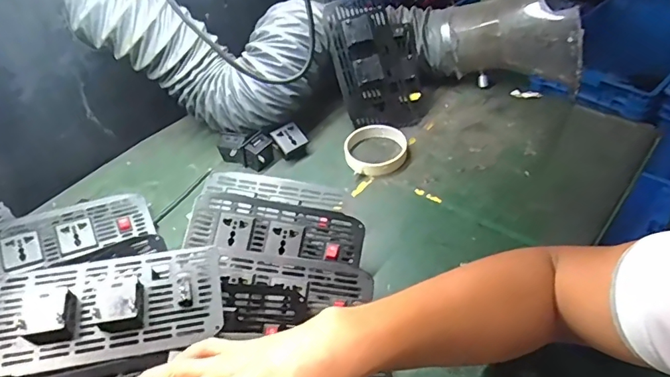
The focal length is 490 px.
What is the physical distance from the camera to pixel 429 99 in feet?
2.335

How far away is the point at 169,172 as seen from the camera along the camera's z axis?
27.03 inches

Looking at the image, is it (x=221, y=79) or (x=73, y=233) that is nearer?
(x=73, y=233)

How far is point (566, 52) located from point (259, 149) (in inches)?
16.78

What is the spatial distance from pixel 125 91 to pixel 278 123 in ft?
0.759

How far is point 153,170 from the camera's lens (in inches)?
27.32

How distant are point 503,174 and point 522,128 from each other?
9.3 centimetres

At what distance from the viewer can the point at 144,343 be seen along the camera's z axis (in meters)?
0.410

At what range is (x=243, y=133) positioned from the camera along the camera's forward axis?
2.219ft

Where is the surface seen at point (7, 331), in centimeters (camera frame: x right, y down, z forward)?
(-26.6, 11.6, 39.6)

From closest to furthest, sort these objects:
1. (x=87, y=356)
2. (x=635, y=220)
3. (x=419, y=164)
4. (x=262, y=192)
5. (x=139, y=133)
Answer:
(x=87, y=356) → (x=262, y=192) → (x=419, y=164) → (x=139, y=133) → (x=635, y=220)

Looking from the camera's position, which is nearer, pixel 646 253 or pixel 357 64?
pixel 646 253

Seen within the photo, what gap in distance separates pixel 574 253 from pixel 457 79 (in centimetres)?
41.4

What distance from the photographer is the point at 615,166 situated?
0.641 m

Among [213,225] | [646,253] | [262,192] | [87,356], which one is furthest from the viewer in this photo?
[262,192]

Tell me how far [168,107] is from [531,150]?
1.764 ft

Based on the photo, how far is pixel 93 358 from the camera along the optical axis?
40.1 centimetres

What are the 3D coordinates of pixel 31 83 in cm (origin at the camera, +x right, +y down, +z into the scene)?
(-37.5, -13.0, 60.2)

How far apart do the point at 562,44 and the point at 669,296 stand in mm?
442

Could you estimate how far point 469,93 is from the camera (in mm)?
746

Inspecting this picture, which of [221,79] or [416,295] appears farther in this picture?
[221,79]

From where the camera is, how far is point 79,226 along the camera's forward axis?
0.573 meters

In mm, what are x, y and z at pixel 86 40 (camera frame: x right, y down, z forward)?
(-317, -189, 623)
